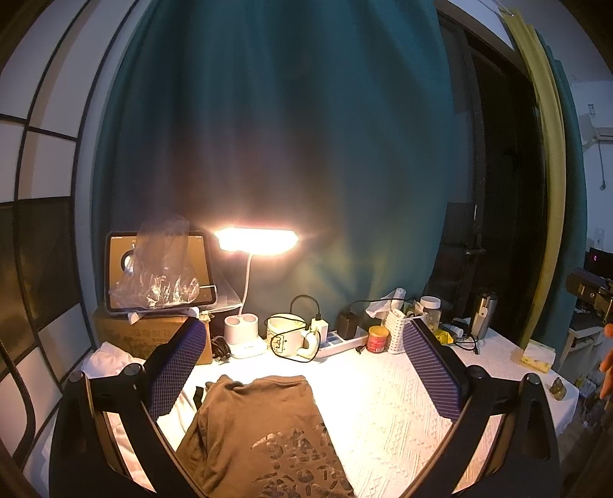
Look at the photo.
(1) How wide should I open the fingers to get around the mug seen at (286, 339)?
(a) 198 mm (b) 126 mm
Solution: b
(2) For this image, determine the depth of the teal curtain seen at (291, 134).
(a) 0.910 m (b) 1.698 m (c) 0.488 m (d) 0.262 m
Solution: c
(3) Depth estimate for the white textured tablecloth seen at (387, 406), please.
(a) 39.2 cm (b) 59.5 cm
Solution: a
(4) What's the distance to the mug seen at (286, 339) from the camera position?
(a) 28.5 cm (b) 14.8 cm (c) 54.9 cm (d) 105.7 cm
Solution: c
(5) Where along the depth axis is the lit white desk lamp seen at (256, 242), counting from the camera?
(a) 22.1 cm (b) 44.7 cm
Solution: b
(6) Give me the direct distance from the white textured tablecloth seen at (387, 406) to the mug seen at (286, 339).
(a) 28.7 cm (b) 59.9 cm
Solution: a
